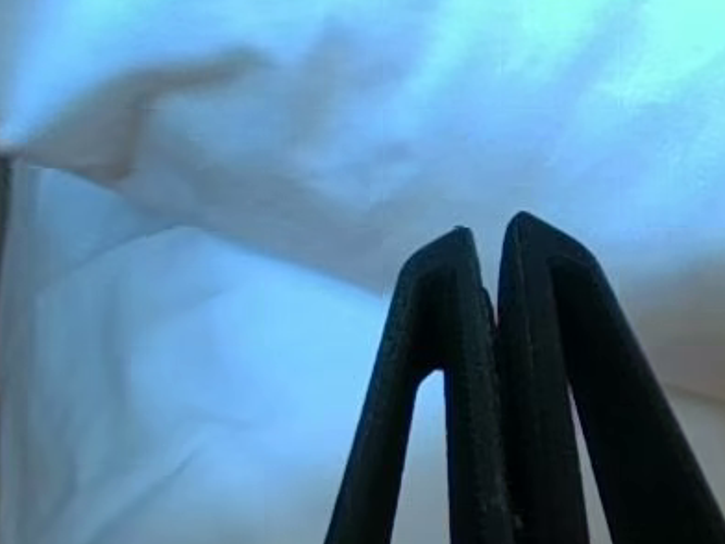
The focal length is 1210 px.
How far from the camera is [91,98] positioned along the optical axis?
22.3 centimetres

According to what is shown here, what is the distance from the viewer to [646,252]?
232 mm

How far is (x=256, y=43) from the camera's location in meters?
0.215

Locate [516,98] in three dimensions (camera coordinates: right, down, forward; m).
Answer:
(0.028, -0.031, 0.217)

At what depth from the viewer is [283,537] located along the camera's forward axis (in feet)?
0.894

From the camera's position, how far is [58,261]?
0.354 m

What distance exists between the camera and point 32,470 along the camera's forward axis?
0.347m

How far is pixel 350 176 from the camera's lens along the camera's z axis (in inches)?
9.00

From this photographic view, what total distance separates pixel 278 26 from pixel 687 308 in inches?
3.87

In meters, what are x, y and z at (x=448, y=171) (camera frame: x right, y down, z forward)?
(0.017, -0.019, 0.225)

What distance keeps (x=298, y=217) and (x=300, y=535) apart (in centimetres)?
7.6

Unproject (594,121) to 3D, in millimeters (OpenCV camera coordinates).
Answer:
(43, -27, 218)

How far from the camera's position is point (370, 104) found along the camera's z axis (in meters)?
0.219

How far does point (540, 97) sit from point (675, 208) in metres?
0.035

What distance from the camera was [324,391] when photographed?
11.02 inches
